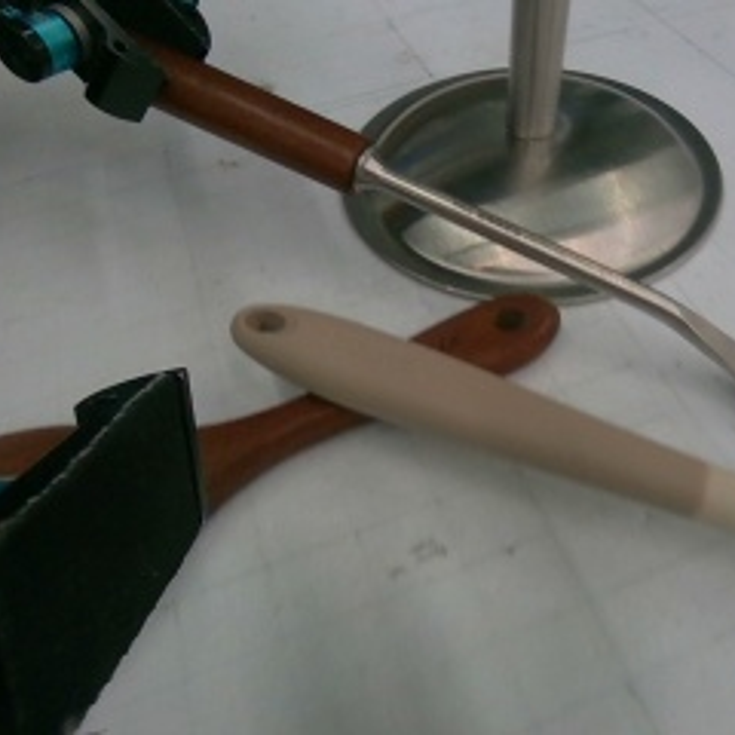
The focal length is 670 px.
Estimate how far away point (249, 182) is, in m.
0.268
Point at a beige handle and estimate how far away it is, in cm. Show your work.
Location: (375, 375)
Edges: (546, 470), (569, 407)
Apparent size = √((569 − 546)² + (470 − 407)²) = 67 px
True size ≈ 1.6 cm
Distance = focal length × true size / apparent size = 670 × 1.6 / 67 = 16.0 cm
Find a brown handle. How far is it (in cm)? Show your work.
Location: (212, 99)
Edges: (166, 78), (355, 165)
Apparent size = √((355 − 166)² + (165 − 78)²) = 208 px
True size ≈ 6.1 cm
Distance = focal length × true size / apparent size = 670 × 6.1 / 208 = 19.6 cm
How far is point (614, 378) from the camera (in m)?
0.201
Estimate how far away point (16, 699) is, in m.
0.054
